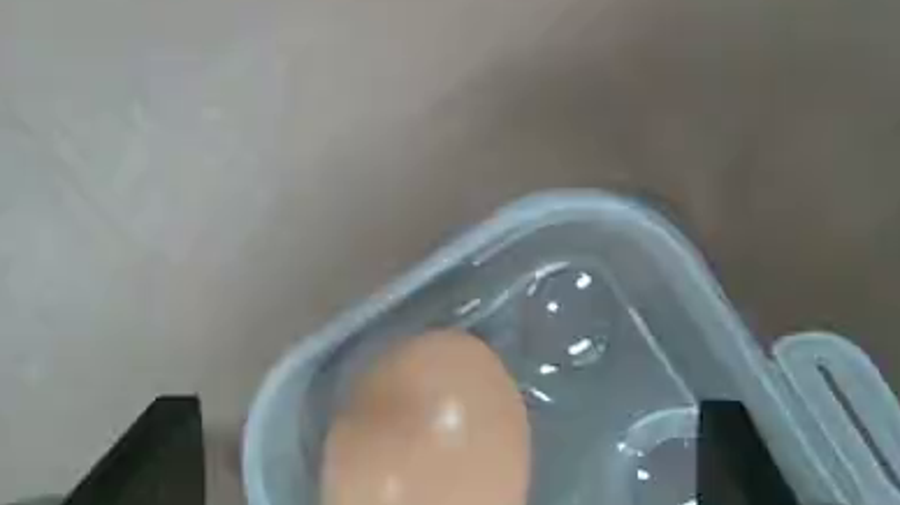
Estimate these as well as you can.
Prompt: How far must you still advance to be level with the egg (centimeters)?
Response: About 1.7 centimeters, forward only.

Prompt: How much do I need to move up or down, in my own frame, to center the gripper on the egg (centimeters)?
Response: A correction of 2.0 centimeters down.

